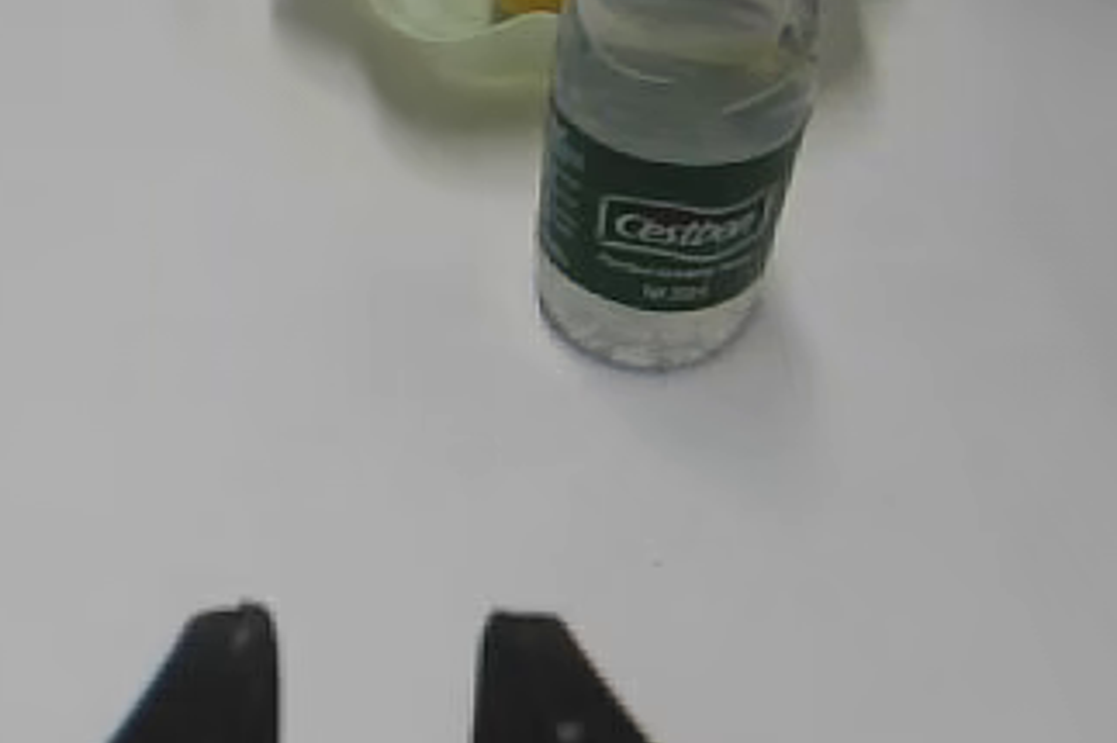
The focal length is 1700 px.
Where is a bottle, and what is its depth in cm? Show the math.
Pixel: (693, 8)
Edge pixels: (560, 22), (810, 55)
Size in pixels = sqrt((810 - 560)**2 + (55 - 22)**2) = 252 px
Physical size ~ 5.8 cm
Distance = focal length * physical size / size in pixels = 1700 * 5.8 / 252 = 39.1 cm
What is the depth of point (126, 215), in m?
0.50
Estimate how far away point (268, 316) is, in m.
0.47
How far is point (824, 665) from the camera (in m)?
0.40
